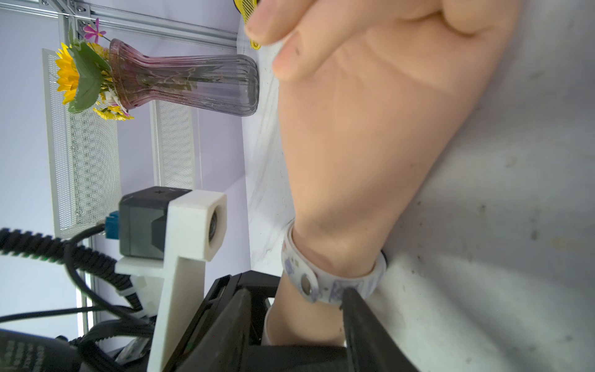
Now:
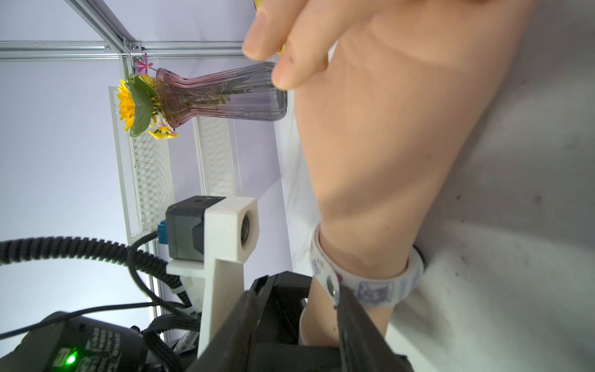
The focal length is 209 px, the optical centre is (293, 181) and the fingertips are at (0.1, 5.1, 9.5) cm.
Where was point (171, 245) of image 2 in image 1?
[123, 240]
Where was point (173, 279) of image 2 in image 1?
[122, 279]
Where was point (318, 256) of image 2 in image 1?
[293, 255]
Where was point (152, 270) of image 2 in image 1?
[95, 269]
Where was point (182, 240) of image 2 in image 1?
[137, 235]
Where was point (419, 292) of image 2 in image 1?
[378, 289]
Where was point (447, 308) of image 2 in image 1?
[401, 303]
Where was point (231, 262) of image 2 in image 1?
[196, 260]
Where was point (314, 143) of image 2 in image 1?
[297, 141]
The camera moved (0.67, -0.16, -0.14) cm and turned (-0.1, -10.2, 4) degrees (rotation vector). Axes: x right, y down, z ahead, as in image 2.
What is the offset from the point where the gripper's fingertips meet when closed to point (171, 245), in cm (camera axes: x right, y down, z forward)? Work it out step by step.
Match in image 1: (123, 240)
Lens distortion: small
Without the rotation = (123, 240) rotated by (0.1, 10.2, -4) degrees = (181, 242)
Parallax in x = 181 − 171 = 10 px
Pixels from centre = 181 − 293 = -112 px
Depth = (focal length × move right − pixels from centre × move ahead) / parallax = (209 × 0.67 − (-112) × (-0.14)) / 10 = (140.03 − 15.68) / 10 = 124.35 / 10 = 12.4 cm
Right of the camera ≈ -7.3 cm
Down from the camera ≈ 3.6 cm
From the fingertips = (right, down, depth) − fingertips = (-7.3, 3.6, 12.4) − (0.1, 5.1, 9.5) = (-7.4, -1.5, 2.9) cm
If I closed now, would that point be between the fingertips? no
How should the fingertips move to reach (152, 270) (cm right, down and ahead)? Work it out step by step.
Match in image 1: (95, 269)
Lens distortion: small
Without the rotation = (95, 269) rotated by (0.1, 10.2, -4) degrees = (161, 268)
Parallax in x = 161 − 152 = 9 px, too small to triangulate
Depth by eye ≈ 13.2 cm
Right of the camera ≈ -9.0 cm
Down from the camera ≈ 5.2 cm
From the fingertips = (right, down, depth) − fingertips = (-9.0, 5.2, 13.2) − (0.1, 5.1, 9.5) = (-9.1, 0.1, 3.7) cm
If I closed now, would that point be between the fingertips? no
